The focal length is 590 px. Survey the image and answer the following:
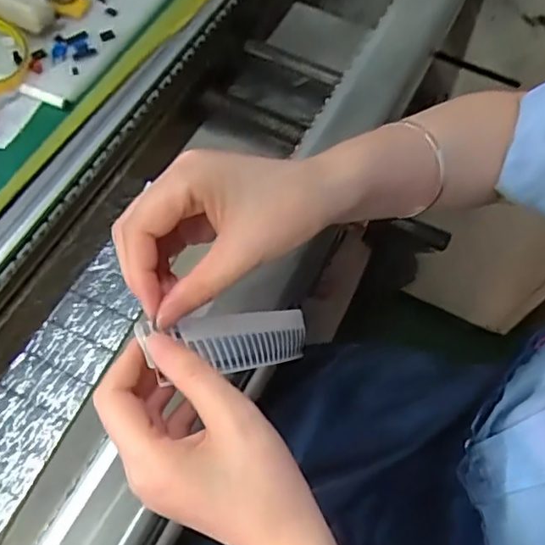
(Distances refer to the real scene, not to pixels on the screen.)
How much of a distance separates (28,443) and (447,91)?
692 millimetres

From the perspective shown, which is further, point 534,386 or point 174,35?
point 174,35

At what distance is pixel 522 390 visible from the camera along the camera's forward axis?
0.32 m

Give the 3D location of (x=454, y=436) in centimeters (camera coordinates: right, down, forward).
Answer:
(14.2, 13.0, 46.8)

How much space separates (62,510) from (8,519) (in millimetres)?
116

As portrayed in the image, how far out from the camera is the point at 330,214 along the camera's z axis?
0.31 metres

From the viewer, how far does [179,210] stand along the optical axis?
0.27 m

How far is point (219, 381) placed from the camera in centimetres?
25.0

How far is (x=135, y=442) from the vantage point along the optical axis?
23.4 cm

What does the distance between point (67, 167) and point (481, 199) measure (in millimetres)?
291

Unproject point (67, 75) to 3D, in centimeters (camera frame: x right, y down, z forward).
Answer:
(-15.6, -14.8, 45.1)

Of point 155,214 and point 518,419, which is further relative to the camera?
point 518,419

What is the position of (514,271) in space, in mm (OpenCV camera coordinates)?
(398, 4, 1036)

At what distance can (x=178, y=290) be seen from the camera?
0.27 meters

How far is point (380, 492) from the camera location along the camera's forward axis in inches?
17.82

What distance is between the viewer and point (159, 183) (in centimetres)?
26.7

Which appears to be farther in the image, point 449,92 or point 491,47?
point 449,92

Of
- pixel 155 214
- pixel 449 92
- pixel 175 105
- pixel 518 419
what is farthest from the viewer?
pixel 449 92

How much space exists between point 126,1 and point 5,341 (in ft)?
0.98

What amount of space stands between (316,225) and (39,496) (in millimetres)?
286

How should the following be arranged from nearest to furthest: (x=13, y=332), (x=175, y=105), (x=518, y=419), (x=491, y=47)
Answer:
(x=518, y=419), (x=13, y=332), (x=175, y=105), (x=491, y=47)

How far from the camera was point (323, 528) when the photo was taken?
0.25m

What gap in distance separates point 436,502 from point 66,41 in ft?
1.47
